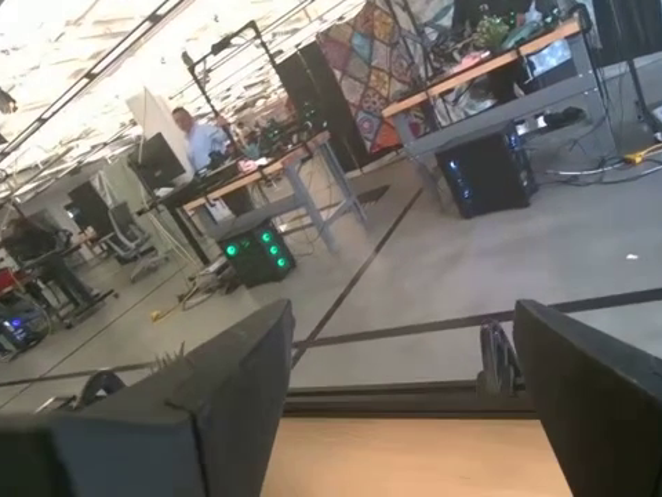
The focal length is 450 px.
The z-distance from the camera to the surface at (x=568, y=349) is 80 mm.
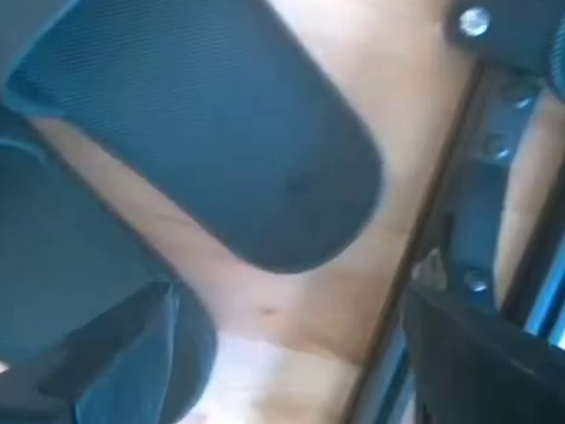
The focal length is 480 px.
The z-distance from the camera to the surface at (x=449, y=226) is 192 mm.
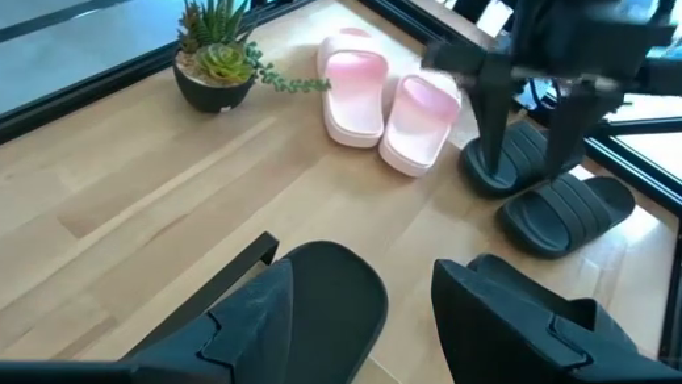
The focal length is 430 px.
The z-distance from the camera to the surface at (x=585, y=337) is 68 mm.
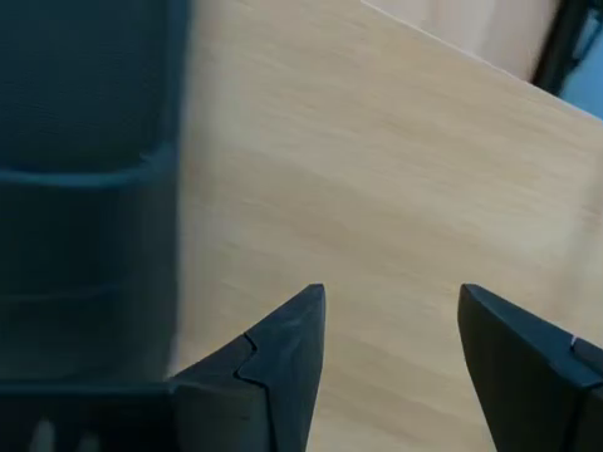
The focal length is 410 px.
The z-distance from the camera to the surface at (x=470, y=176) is 164 mm.
